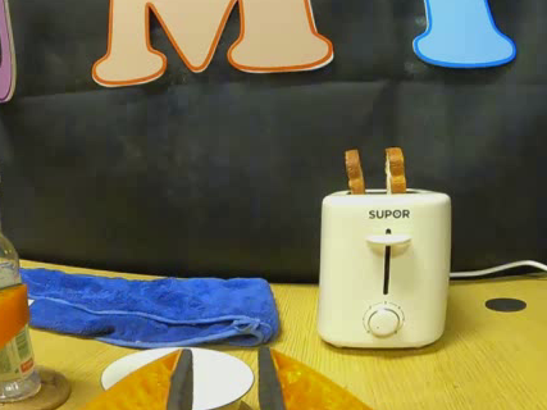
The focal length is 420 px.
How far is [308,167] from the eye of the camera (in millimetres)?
581

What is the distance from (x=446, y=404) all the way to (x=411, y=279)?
13.3 centimetres

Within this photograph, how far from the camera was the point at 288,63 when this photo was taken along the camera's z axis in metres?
0.55

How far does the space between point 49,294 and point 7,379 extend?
0.25m

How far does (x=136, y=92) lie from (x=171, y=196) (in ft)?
0.63

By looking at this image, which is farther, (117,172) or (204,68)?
(117,172)

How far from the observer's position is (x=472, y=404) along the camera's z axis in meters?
0.25

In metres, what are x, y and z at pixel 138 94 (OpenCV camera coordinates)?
(-0.206, -0.193, 0.584)

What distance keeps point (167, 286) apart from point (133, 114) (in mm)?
309

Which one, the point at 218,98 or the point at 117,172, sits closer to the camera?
the point at 218,98

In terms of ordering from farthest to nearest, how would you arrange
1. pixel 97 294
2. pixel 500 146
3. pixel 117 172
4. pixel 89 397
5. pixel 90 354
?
pixel 117 172
pixel 500 146
pixel 97 294
pixel 90 354
pixel 89 397

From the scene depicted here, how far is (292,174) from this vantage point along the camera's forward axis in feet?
1.92

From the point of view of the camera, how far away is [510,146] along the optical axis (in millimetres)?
520

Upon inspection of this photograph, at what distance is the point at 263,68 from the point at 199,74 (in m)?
0.10

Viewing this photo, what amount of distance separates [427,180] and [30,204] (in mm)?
684

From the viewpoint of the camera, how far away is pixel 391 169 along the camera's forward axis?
438mm

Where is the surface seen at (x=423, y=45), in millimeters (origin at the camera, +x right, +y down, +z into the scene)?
(222, -254, 520)

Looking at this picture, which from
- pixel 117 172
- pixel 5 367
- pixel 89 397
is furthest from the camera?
pixel 117 172

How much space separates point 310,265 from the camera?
62.0 cm

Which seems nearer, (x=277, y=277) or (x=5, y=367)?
(x=5, y=367)

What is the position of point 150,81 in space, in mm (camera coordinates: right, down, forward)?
(-184, -211, 570)

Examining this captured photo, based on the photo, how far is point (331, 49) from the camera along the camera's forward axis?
542mm

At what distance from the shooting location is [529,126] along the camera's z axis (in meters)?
0.51
